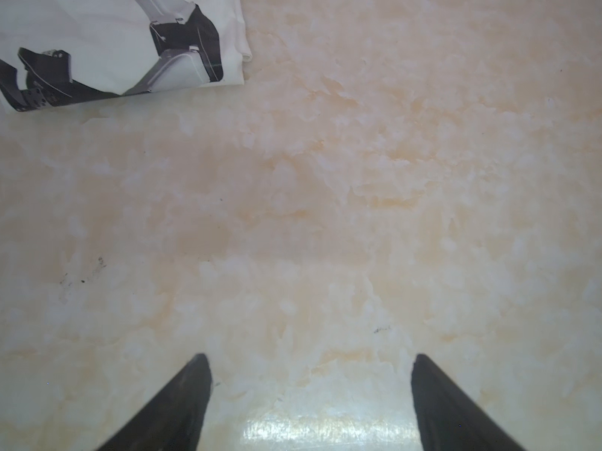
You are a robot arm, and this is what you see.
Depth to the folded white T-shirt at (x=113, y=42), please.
23.9cm.

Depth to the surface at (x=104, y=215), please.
24.9cm.

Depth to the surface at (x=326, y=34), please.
29.9cm.

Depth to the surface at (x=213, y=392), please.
22.3cm.

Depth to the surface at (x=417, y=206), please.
26.2cm.

